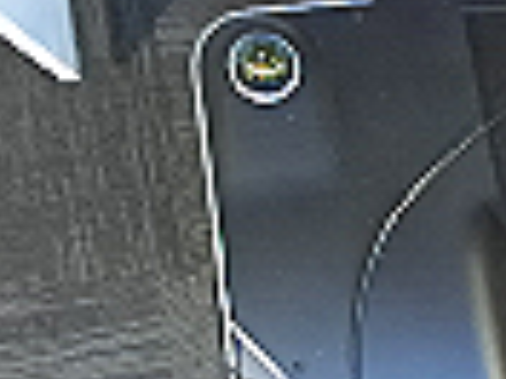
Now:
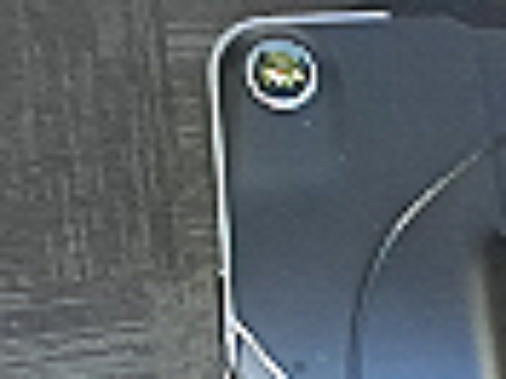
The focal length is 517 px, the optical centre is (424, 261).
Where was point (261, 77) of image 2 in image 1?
[243, 71]
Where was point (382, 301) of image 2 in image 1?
[379, 296]
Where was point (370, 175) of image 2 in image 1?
[362, 167]
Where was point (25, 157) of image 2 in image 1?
[26, 161]
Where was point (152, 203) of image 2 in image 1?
[154, 201]
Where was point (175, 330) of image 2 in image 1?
[185, 327]
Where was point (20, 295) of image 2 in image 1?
[30, 300]
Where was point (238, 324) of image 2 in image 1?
[234, 326]
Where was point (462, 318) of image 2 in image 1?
[462, 310]
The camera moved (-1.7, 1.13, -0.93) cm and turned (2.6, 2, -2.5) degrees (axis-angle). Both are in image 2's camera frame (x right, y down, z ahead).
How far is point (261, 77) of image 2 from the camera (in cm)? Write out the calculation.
Match in image 1: (243, 71)
Lens distortion: small
Corrected for the turn = (243, 71) rotated by (-2.6, -2, 2.5) degrees = (234, 87)
Disparity in x = 234 - 261 = -27 px
Pixels from centre = 234 - 424 = -190 px
Depth = (focal length * move right - pixels from centre * move ahead) / disparity = (517 * (-1.7) - (-190) * (-0.93)) / (-27) = (-878.9 - 176.7) / (-27) = -1055.6 / (-27) = 39.1 cm
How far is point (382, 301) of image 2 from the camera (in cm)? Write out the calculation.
Match in image 1: (379, 296)
Lens distortion: small
Corrected for the turn = (379, 296) rotated by (-2.6, -2, 2.5) degrees = (359, 317)
Disparity in x = 359 - 382 = -23 px
Pixels from centre = 359 - 424 = -65 px
Depth = (focal length * move right - pixels from centre * move ahead) / disparity = (517 * (-1.7) - (-65) * (-0.93)) / (-23) = (-878.9 - 60.45) / (-23) = -939.35 / (-23) = 40.8 cm
